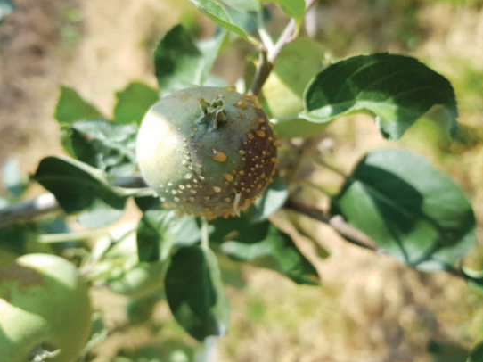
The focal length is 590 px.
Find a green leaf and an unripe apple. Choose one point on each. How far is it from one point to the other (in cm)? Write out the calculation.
Green leaf: at (380, 93), depth ~ 23.1 cm
Unripe apple: at (207, 151), depth ~ 21.7 cm
Gap across the image ~ 7.1 cm
Depth gap = 23.1 - 21.7 = 1.4 cm
Distance = sqrt(gap across the image**2 + depth gap**2) = sqrt(7.1**2 + 1.4**2) = 7.2 cm
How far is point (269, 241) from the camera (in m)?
0.306
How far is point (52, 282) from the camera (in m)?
0.273
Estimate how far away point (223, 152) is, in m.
0.217
